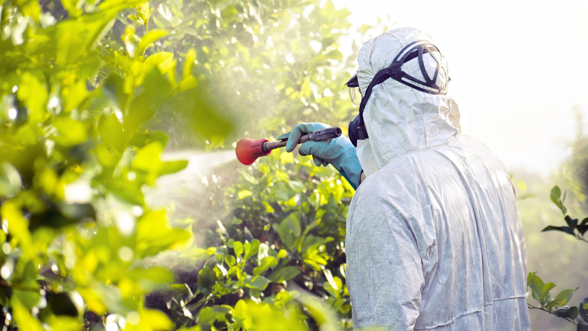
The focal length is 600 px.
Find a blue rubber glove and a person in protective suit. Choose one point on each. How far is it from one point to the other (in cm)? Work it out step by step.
Blue rubber glove: at (327, 151), depth ≈ 176.6 cm
Person in protective suit: at (423, 202), depth ≈ 123.8 cm
Offset across the image ≈ 20.7 cm
Depth offset = 176.6 − 123.8 = 52.8 cm
Distance = √(offset across the image² + depth offset²) = √(20.7² + 52.8²) = 56.7 cm
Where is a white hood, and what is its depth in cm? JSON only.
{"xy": [401, 104], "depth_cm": 137.4}
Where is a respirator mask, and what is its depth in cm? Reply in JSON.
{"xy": [398, 76], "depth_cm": 136.5}
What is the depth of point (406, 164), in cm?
129.6
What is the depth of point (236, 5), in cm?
169.7
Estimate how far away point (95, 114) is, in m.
0.70
